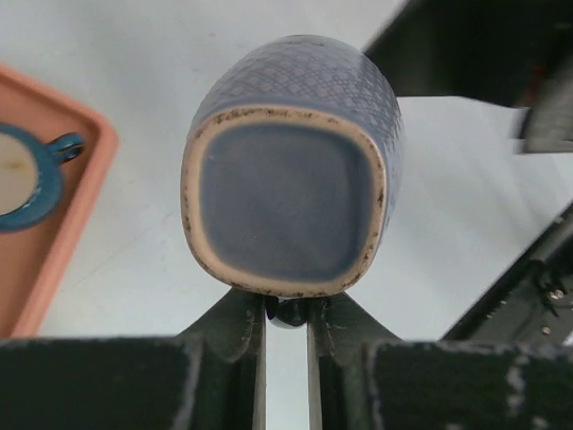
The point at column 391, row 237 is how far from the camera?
Around 50.0 centimeters.
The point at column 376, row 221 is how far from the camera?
Around 8.2 centimeters.
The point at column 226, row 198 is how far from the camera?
Around 8.4 centimeters.
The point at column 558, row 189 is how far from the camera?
Around 62.3 centimeters.
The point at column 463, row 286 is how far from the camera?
Around 53.5 centimeters.
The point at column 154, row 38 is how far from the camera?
Around 42.9 centimeters.
